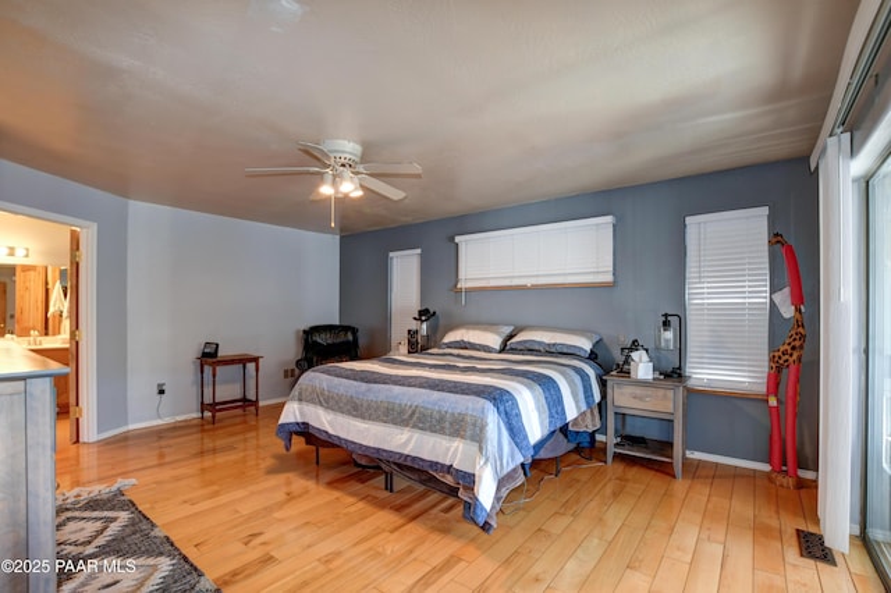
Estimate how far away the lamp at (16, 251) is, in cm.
525.8
